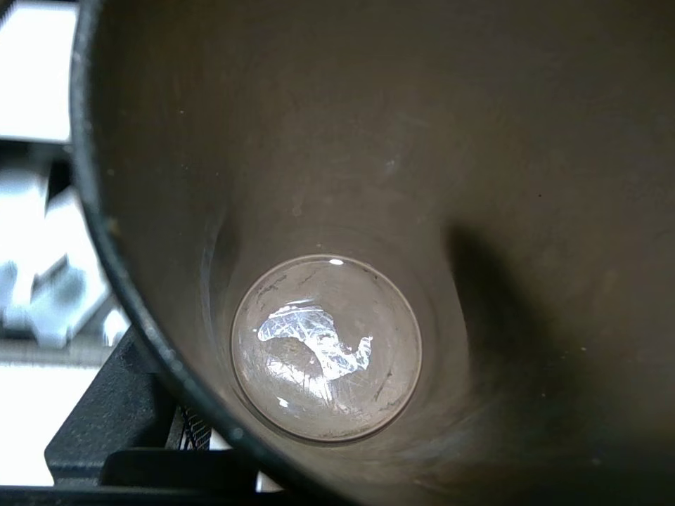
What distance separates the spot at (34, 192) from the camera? approximately 0.288 m
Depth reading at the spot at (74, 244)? approximately 0.277 m
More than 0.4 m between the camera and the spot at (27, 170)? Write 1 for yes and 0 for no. 0
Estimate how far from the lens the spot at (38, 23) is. approximately 0.341 m
